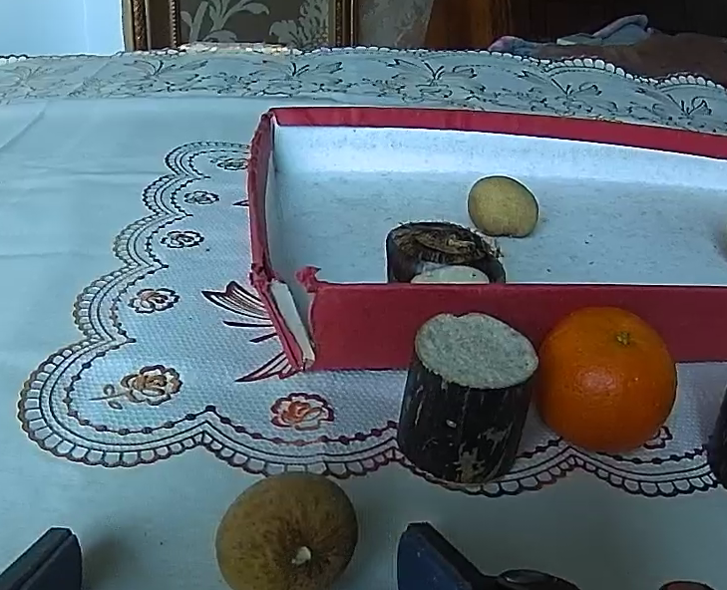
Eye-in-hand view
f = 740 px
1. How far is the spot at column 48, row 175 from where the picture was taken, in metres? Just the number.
0.371
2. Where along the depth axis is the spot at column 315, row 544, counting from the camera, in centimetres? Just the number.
14.2
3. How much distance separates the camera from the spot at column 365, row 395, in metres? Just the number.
0.222
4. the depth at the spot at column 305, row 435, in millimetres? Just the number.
203
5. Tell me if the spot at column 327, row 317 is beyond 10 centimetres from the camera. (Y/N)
Y.
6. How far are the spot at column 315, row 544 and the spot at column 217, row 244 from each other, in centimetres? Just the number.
18.7
